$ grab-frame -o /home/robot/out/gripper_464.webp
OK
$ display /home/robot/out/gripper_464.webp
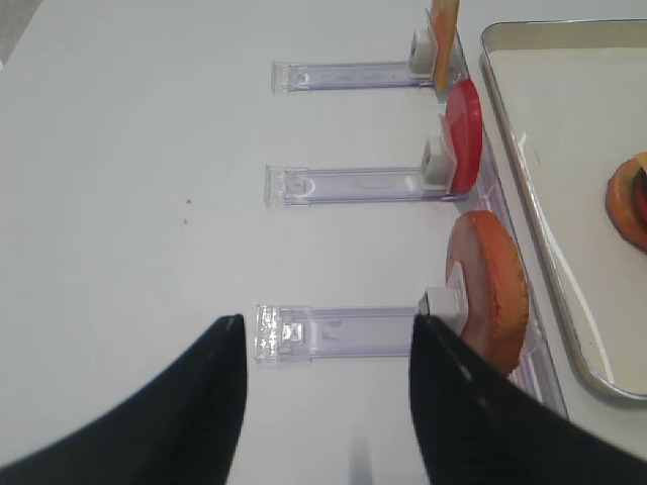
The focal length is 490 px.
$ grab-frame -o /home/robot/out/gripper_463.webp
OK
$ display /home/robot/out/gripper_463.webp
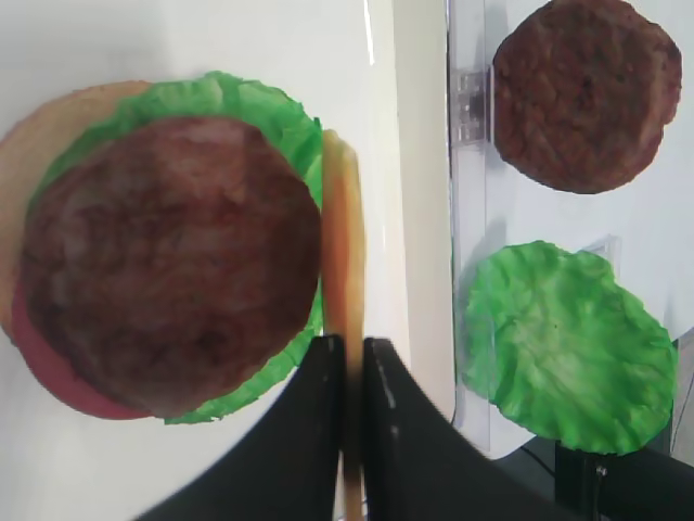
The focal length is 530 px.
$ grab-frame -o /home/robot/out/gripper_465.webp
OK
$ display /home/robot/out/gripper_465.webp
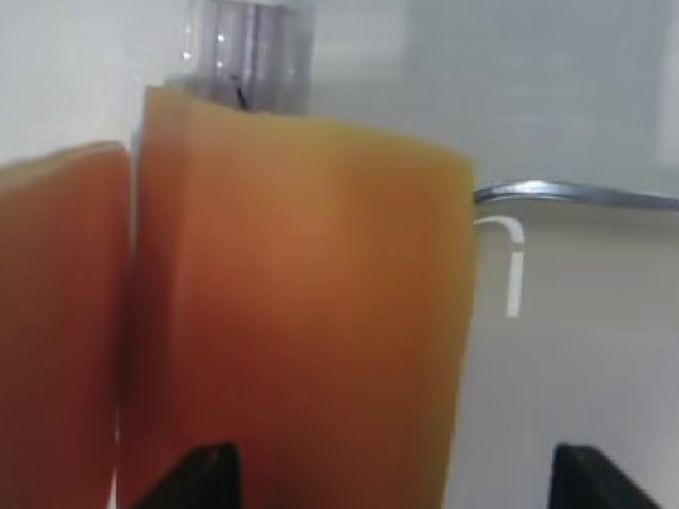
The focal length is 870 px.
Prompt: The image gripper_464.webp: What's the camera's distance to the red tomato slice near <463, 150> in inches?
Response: By my estimate, the red tomato slice near <463, 150> is 13.8 inches from the camera.

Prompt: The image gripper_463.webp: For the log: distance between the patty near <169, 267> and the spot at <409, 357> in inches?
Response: Going straight from the patty near <169, 267> to the spot at <409, 357> covers 6.6 inches.

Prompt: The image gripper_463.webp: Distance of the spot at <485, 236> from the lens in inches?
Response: The spot at <485, 236> has a depth from the camera of 12.2 inches.

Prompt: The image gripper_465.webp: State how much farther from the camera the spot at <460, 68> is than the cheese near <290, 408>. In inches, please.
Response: The depth offset of the spot at <460, 68> relative to the cheese near <290, 408> is 2.1 inches.

